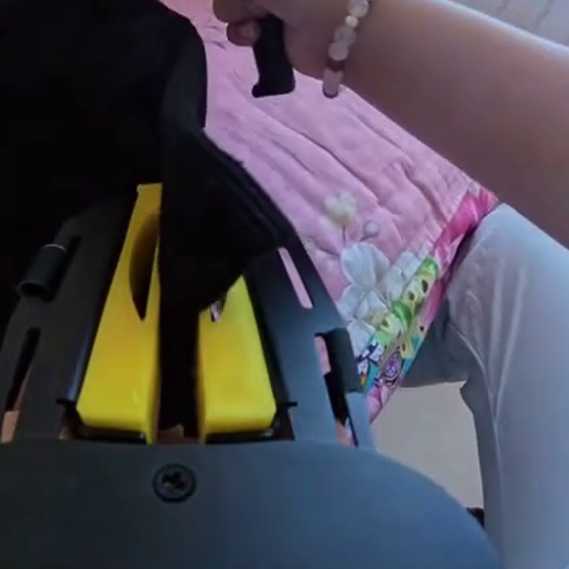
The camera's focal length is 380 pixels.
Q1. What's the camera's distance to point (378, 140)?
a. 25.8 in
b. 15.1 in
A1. b

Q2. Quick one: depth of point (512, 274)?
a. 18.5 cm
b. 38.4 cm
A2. b

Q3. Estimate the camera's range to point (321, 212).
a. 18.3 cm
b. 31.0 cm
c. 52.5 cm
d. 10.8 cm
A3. b

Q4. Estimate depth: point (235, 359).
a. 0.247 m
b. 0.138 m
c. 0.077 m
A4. c

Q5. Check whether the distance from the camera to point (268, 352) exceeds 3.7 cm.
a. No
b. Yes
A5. b

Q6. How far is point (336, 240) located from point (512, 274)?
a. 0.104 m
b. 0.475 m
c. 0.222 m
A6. c

